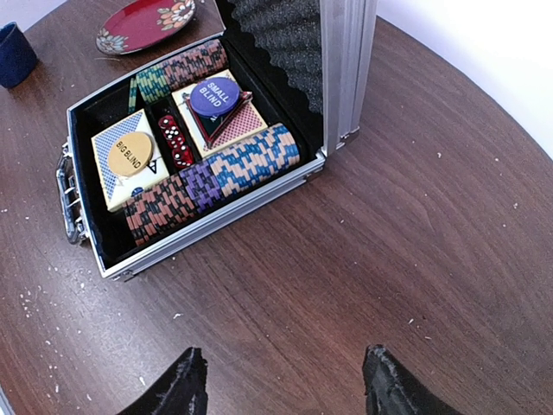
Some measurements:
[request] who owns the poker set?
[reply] can't tell from a photo
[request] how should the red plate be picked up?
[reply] gently, by the rim
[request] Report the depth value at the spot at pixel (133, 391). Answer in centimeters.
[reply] 19.3
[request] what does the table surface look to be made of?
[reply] It looks like dark wood or a wood-look laminate.
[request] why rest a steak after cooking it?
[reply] so it keeps more of its juices
